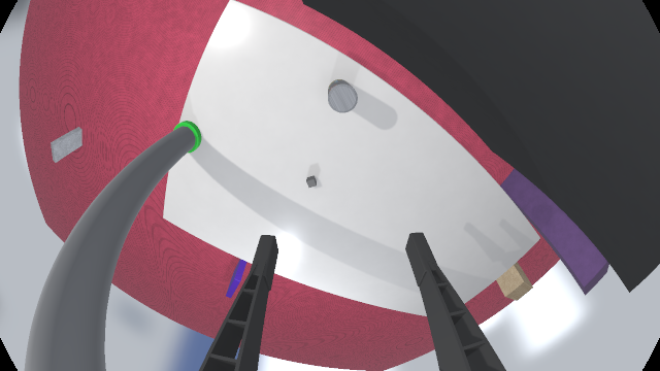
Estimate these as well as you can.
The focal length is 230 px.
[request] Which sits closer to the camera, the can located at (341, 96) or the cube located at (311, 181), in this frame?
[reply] can
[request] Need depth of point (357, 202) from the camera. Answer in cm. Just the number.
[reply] 65.0
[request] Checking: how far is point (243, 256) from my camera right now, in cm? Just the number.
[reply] 77.5
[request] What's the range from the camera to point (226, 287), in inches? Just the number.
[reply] 86.3
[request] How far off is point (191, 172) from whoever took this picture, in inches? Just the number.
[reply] 23.4
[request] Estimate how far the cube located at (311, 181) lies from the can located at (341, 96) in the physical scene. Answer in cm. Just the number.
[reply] 27.0
